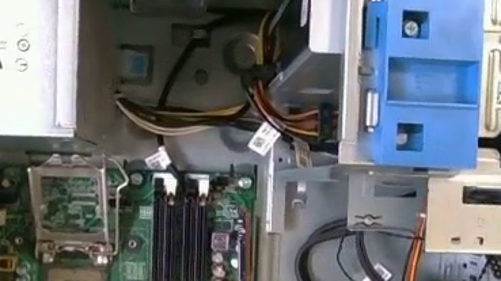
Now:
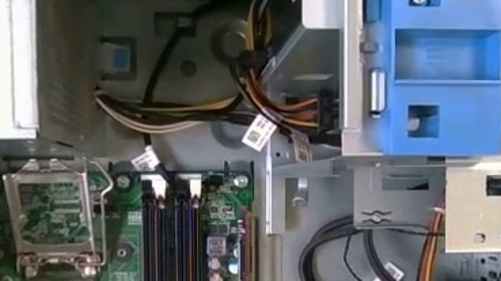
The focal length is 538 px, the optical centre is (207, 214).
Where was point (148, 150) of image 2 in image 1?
[161, 150]
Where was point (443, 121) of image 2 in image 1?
[427, 137]
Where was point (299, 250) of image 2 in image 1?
[296, 248]
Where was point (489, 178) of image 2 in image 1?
[465, 188]
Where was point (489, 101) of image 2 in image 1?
[467, 121]
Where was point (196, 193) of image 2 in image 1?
[203, 192]
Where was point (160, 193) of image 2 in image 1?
[171, 190]
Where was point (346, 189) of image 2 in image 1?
[341, 194]
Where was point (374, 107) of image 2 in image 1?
[368, 123]
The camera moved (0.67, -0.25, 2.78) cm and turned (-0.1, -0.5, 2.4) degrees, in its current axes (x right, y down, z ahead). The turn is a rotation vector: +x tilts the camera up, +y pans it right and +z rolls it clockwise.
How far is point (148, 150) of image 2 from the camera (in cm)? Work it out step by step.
Match in image 1: (161, 150)
Lens distortion: small
Corrected for the turn = (161, 150) rotated by (0.1, 0.5, -2.4) degrees = (163, 151)
Shift in x = 163 − 148 = 15 px
Pixels from centre = 163 − 207 = -44 px
Depth = (focal length × move right − pixels from centre × move ahead) / shift = (538 × 0.67 − (-44) × 2.78) / 15 = (360.46 − (-122.32)) / 15 = 482.78 / 15 = 32.2 cm
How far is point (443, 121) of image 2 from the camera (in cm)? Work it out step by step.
Match in image 1: (427, 137)
Lens distortion: small
Corrected for the turn = (427, 137) rotated by (0.1, 0.5, -2.4) degrees = (429, 126)
Shift in x = 429 − 443 = -14 px
Pixels from centre = 429 − 207 = 222 px
Depth = (focal length × move right − pixels from centre × move ahead) / shift = (538 × 0.67 − 222 × 2.78) / (-14) = (360.46 − 617.16) / (-14) = -256.7 / (-14) = 18.3 cm
